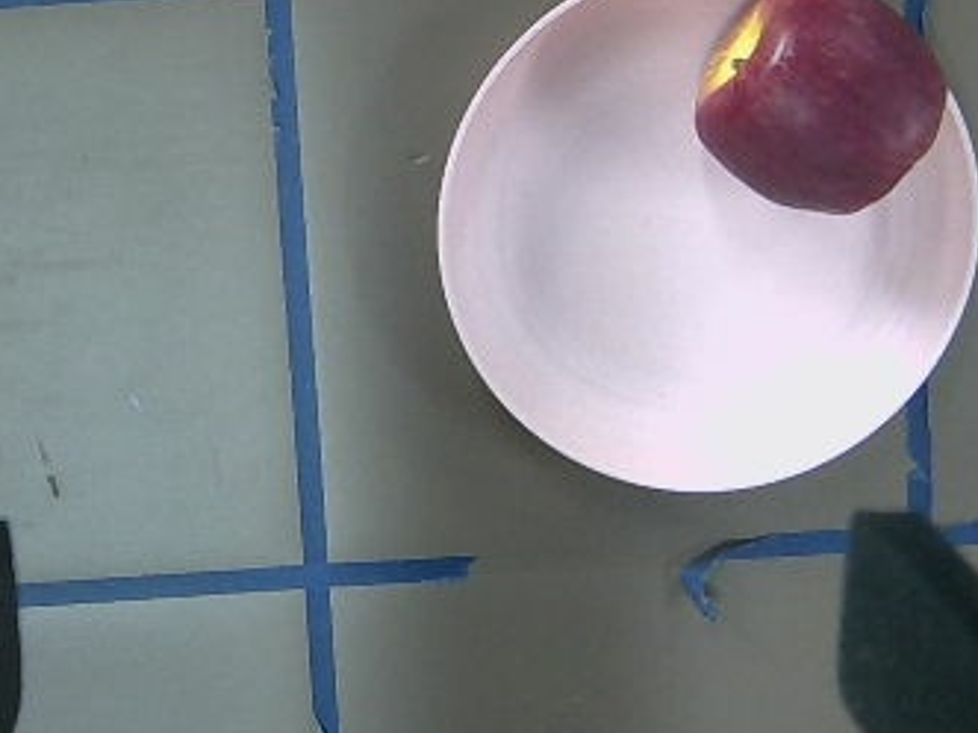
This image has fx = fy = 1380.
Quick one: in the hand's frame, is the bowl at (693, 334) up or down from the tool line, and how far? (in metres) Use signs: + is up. -0.081
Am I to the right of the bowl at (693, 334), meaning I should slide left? No.
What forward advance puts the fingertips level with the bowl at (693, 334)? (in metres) 0.363
